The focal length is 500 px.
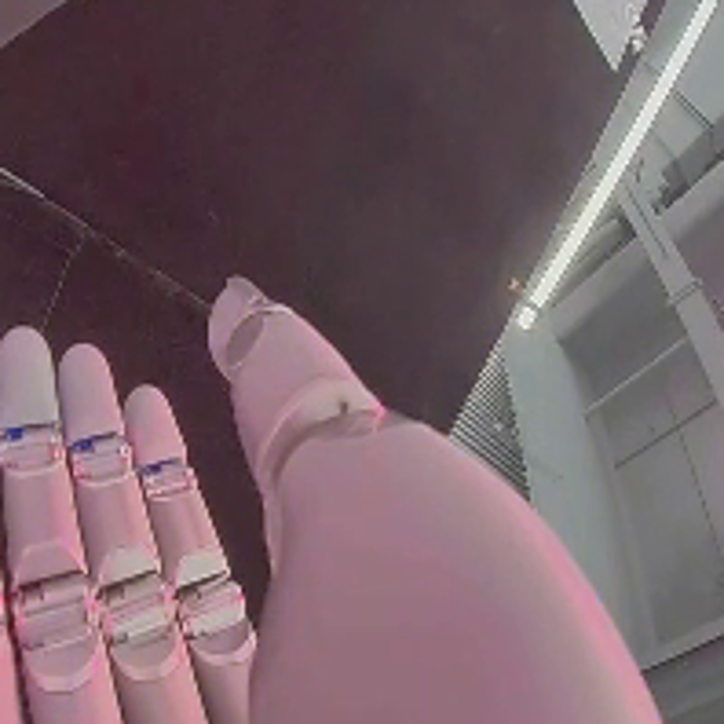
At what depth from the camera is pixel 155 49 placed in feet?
2.349

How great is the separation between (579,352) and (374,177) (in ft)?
9.466

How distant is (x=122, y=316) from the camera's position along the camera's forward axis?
779 mm

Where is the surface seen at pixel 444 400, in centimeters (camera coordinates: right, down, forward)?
(19.5, 7.1, 116.9)

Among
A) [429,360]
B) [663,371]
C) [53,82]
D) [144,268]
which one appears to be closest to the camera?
[53,82]

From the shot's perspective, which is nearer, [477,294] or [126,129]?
[126,129]

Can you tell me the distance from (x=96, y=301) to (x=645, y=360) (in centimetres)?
317.6

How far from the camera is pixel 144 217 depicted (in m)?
0.807

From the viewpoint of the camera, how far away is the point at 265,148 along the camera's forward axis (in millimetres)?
847

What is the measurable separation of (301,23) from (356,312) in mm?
457

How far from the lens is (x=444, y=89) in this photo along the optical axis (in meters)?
0.943

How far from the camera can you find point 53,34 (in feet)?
2.096

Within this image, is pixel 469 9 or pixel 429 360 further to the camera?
pixel 429 360

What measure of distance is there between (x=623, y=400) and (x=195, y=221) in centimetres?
300.5

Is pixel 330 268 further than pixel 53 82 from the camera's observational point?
Yes

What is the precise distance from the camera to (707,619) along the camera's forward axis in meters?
2.043

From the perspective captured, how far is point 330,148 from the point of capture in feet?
2.932

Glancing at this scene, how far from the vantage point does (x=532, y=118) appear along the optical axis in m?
1.048

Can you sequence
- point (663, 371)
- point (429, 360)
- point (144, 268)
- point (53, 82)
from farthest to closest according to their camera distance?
point (663, 371) > point (429, 360) > point (144, 268) > point (53, 82)

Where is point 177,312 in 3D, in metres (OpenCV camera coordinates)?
(-0.331, -0.079, 0.860)

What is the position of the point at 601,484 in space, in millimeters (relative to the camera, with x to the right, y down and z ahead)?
(1465, 546, 2788)

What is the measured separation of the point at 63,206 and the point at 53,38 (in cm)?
22.8

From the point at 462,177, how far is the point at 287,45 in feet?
1.367
